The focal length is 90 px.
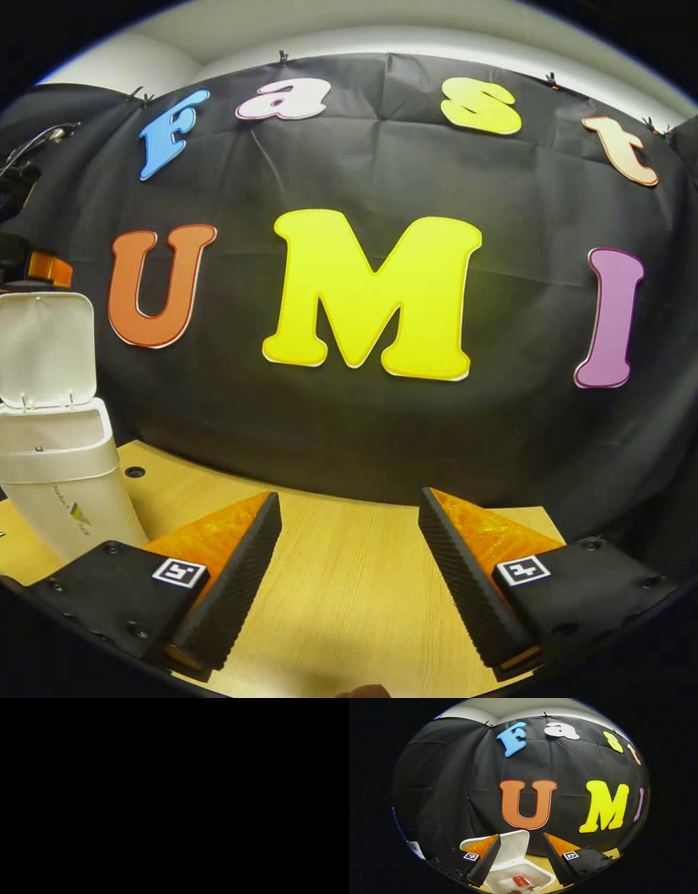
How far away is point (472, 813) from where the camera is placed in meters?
0.542

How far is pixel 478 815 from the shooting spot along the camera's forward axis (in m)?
0.537

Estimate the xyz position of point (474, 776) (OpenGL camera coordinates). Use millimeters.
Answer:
(-337, 178, -518)

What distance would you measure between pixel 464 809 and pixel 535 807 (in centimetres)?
48.9

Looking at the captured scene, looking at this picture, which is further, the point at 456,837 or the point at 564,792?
the point at 456,837

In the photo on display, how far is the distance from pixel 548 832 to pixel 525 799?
9.23 inches

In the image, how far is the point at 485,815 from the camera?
51.8 centimetres

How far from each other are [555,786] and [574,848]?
0.348 metres

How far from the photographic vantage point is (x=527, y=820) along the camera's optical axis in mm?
447

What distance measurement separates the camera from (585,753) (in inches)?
12.27

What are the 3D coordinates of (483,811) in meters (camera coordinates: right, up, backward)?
(-0.261, -0.095, -0.517)

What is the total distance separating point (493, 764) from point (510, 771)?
142mm

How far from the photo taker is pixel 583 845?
338 mm

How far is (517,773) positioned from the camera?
1.489 feet

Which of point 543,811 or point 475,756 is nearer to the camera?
point 543,811

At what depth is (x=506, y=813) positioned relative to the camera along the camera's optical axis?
486mm

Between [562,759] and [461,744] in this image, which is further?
[461,744]

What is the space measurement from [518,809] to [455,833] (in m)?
0.520

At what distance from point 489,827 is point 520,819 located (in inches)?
9.69

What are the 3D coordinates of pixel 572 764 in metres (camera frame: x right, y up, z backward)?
(0.238, 0.188, -0.348)

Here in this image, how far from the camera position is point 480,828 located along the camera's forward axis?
0.558 metres
